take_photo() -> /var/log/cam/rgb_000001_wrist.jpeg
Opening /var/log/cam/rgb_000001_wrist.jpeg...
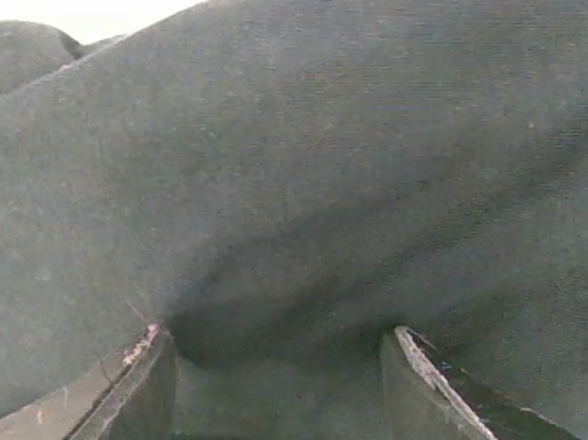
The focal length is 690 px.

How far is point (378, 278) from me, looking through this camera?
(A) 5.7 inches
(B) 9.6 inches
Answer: A
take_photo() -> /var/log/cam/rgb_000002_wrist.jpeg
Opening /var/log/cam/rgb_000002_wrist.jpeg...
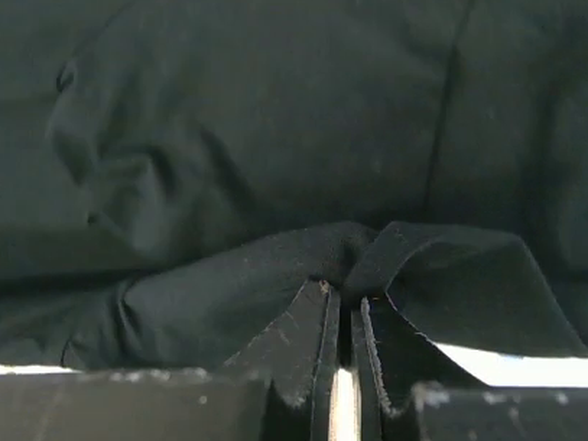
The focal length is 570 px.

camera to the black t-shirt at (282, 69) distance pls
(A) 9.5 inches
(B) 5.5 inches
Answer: A
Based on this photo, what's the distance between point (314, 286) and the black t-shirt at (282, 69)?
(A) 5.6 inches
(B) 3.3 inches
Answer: A
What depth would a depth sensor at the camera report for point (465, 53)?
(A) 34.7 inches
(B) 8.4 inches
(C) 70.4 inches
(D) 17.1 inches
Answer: B
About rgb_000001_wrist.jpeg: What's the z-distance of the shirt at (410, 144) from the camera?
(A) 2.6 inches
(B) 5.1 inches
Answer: B
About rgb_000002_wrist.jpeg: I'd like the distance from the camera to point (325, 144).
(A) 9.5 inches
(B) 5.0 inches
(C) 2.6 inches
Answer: A
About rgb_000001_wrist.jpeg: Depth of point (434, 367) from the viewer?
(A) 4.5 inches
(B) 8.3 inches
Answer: A
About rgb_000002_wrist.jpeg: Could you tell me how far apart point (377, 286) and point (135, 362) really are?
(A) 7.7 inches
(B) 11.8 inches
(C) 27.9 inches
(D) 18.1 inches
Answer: A
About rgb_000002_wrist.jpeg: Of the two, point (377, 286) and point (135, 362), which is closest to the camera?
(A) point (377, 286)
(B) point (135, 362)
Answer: A
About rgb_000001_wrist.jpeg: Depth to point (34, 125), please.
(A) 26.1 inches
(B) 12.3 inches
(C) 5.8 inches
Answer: C
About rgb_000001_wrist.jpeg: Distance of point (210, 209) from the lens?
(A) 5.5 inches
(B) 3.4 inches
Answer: A
